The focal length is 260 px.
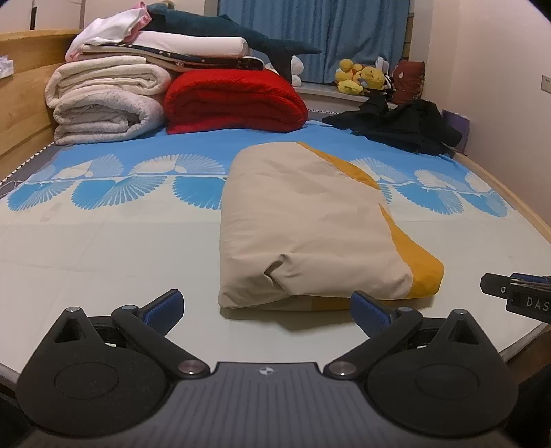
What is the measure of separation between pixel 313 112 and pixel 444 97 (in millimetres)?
1051

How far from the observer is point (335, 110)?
143.2cm

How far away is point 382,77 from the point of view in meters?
1.376

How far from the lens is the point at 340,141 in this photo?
0.961 m

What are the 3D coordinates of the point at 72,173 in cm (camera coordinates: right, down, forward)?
(-62.5, -18.8, 62.6)

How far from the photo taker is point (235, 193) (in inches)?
15.71

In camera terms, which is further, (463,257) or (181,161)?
(181,161)

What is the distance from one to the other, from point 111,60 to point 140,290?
39.53 inches

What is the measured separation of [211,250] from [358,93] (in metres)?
1.499

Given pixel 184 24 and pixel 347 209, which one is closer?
pixel 347 209

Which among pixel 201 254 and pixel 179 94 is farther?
pixel 179 94

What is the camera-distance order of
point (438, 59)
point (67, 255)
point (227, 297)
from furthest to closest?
1. point (438, 59)
2. point (67, 255)
3. point (227, 297)

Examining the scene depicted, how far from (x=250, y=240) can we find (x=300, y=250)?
60mm

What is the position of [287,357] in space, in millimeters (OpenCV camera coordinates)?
(21, 144, 272)

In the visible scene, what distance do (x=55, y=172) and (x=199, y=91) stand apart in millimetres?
602

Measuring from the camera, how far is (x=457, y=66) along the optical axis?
1.139 m

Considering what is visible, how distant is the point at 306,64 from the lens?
5.865 feet

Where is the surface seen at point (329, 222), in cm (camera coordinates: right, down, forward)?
(8.4, -1.4, 34.8)

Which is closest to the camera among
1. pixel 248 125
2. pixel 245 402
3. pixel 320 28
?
pixel 245 402

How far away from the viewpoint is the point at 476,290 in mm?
365

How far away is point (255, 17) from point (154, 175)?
5.946ft

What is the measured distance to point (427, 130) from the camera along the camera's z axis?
3.300 feet

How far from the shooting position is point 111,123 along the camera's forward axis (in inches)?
32.94
